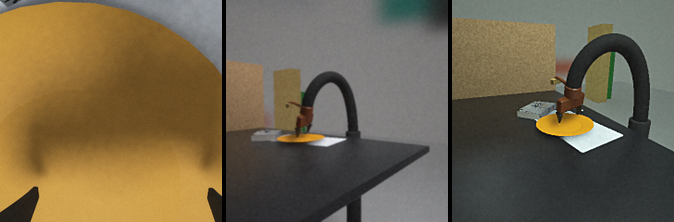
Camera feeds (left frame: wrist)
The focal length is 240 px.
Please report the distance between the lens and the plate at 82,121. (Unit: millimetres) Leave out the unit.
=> 164
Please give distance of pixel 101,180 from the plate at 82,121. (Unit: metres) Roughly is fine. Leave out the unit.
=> 0.04
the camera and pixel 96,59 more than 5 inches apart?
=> Yes.
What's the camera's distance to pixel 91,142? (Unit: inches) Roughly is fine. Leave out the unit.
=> 7
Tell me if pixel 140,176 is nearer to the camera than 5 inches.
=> No.
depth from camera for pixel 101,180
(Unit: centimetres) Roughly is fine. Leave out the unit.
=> 17
